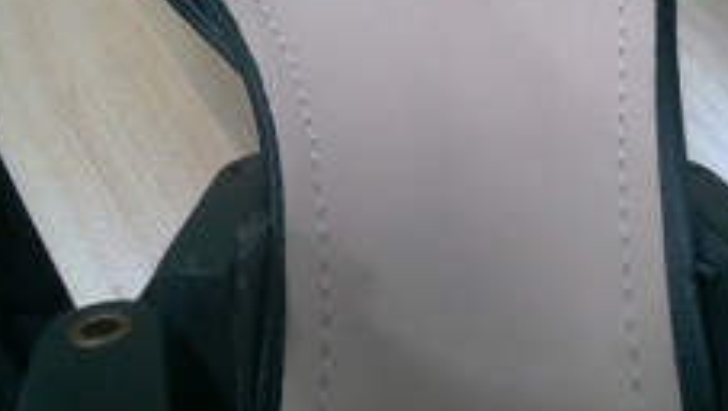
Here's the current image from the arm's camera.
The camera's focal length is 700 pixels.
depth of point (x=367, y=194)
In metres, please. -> 0.081 metres
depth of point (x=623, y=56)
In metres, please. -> 0.081 metres
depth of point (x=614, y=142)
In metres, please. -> 0.079 metres
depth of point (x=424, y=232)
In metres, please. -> 0.078 metres
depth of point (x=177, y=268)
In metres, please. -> 0.070 metres
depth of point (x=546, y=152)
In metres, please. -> 0.079 metres
